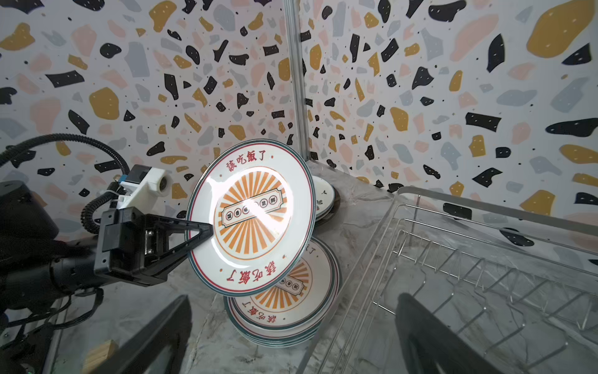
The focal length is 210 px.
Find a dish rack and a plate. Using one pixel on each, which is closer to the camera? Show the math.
Dish rack: pixel (514, 296), depth ≈ 32.0 cm
Plate: pixel (254, 194), depth ≈ 27.1 cm
Compare the depths: 27.1 < 32.0
Answer: plate
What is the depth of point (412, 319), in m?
0.081
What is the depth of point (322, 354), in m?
0.288
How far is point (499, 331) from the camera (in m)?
0.285
